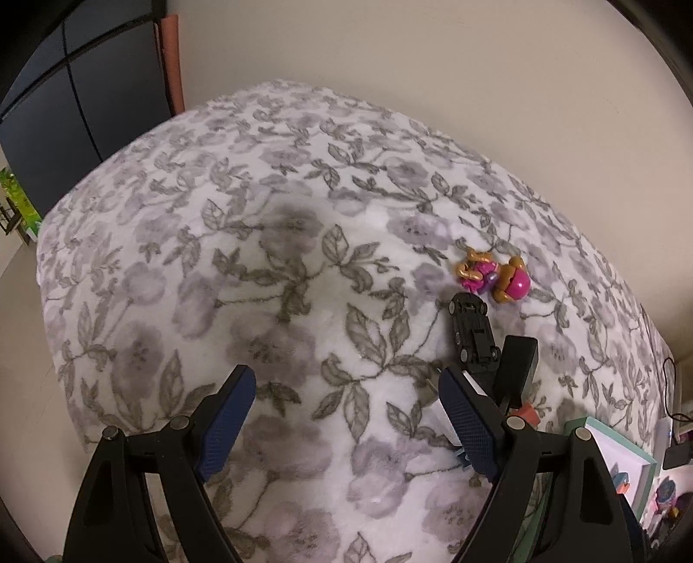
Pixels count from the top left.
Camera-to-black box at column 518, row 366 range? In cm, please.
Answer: 17.3
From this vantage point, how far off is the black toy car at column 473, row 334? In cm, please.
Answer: 19.6
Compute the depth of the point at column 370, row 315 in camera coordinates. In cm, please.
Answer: 22.3
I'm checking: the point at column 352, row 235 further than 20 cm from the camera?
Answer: Yep
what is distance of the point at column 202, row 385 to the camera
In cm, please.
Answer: 17.9
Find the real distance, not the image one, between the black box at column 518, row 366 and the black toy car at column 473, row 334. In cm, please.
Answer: 4.7
